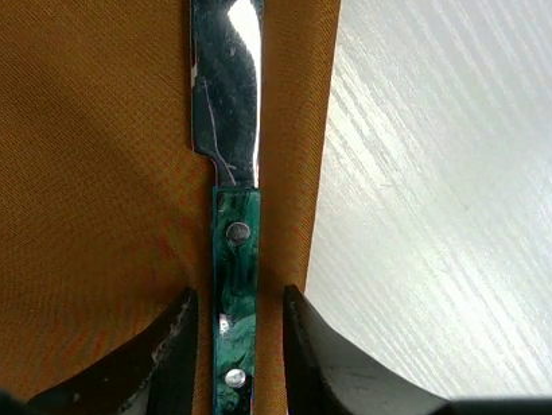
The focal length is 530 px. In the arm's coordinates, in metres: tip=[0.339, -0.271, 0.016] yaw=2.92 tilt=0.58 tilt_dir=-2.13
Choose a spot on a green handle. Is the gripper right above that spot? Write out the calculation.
Green handle: at (236, 294)
Where the gripper would land: (236, 295)
Gap right in the picture ≈ 0.000 m
Gap up in the picture ≈ 0.001 m
Picture right, in the arm's axes = (cos(yaw), sin(yaw)) = (cos(2.92), sin(2.92)) = (-0.976, 0.220)
Picture up, in the arm's axes = (-sin(yaw), cos(yaw)) = (-0.220, -0.976)
Move = gap right · picture right + gap up · picture up = 0.000 · (-0.976, 0.220) + 0.001 · (-0.220, -0.976) = (0.000, -0.001) m
Goal = tip + move = (0.339, -0.271) + (0.000, -0.001) = (0.339, -0.272) m
Distance to move = √(0.000² + (-0.001)²) = 0.001 m
Lined up (within 0.02 m)? 0.001 < 0.02, so yes
